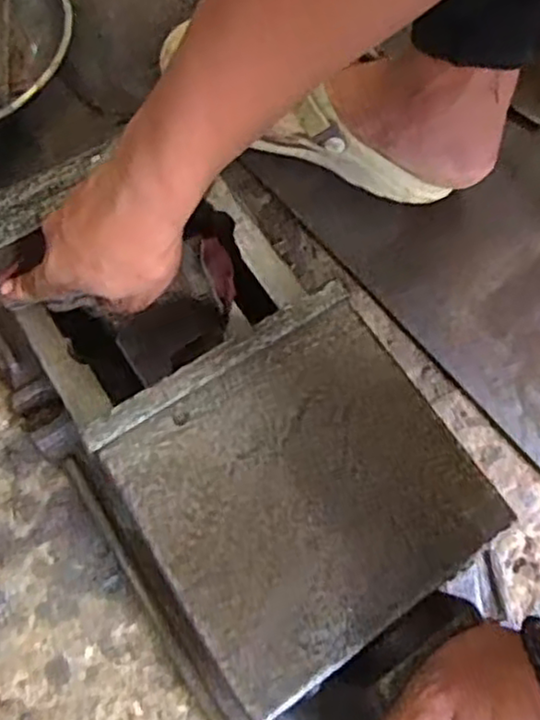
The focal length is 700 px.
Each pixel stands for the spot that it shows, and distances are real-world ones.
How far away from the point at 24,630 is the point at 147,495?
0.16m

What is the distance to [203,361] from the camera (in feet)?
1.36

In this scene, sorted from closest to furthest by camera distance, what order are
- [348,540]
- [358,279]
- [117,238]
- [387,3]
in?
[387,3] → [117,238] → [348,540] → [358,279]

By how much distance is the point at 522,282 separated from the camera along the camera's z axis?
0.59 meters

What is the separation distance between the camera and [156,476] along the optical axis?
39.0cm

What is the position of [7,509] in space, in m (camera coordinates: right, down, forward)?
(-0.183, 0.103, 0.491)

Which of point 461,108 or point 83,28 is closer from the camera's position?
point 461,108

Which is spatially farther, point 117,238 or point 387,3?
point 117,238

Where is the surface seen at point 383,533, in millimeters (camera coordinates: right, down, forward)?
(60, 91, 396)

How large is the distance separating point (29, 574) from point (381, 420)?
257 mm

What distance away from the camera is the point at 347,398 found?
418 mm

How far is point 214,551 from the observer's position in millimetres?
381

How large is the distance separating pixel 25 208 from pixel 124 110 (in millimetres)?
225

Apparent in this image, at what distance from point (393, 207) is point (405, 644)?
1.133 ft

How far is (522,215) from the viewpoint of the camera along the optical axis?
61.7cm

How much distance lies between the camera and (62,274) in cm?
38.9

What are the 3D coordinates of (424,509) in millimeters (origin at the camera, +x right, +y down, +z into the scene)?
(83, 80, 404)

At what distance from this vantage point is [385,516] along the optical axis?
39.9 centimetres

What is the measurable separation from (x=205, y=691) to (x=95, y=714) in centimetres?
7.9

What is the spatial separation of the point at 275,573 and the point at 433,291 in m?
0.28

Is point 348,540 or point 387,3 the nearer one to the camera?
point 387,3

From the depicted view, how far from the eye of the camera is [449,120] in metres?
0.50

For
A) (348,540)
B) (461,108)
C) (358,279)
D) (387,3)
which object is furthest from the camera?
(358,279)
